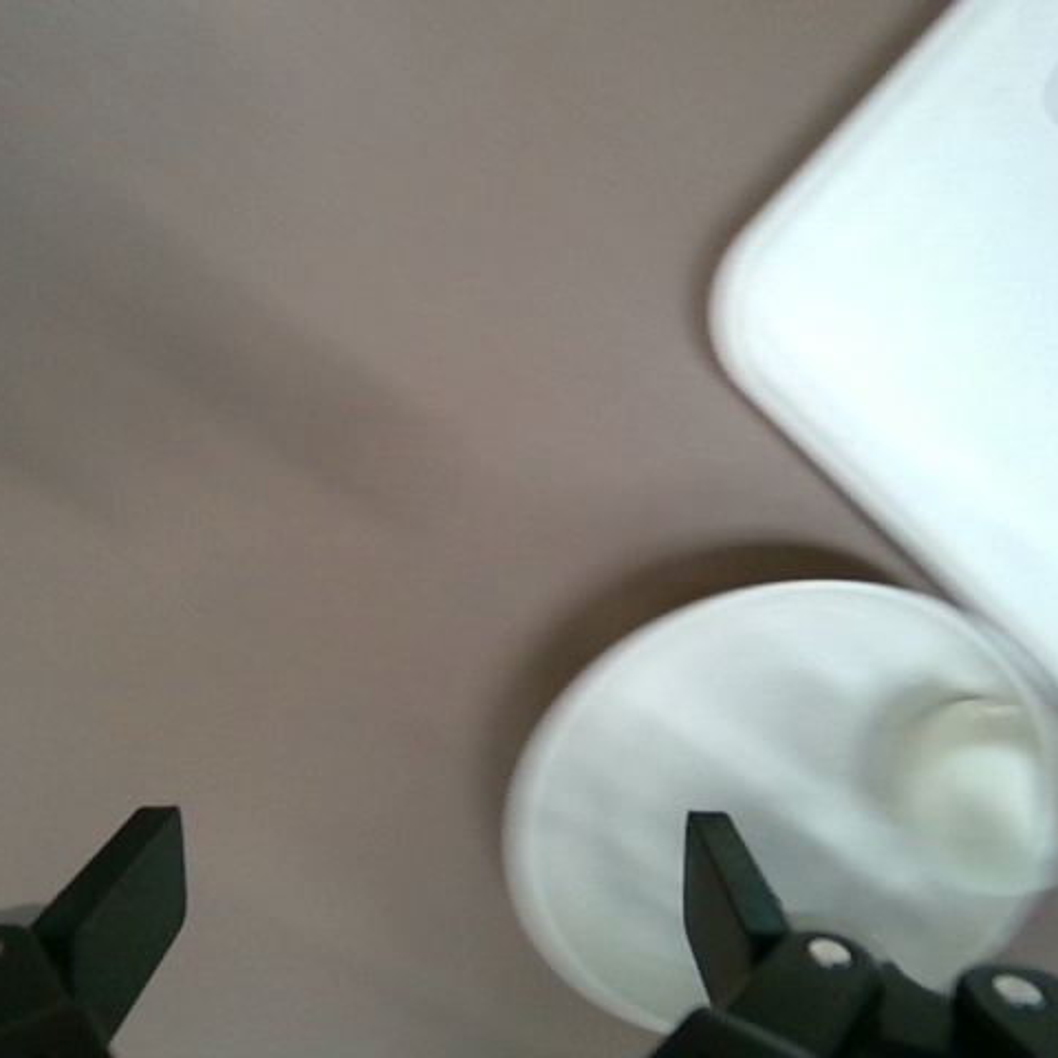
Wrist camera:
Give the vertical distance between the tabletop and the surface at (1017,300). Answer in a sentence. The surface at (1017,300) is 0.0 cm above the tabletop.
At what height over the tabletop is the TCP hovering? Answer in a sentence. The tool tip's height over the tabletop is 14.4 cm.
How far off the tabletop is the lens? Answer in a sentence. The lens's height over the tabletop is 28.1 cm.
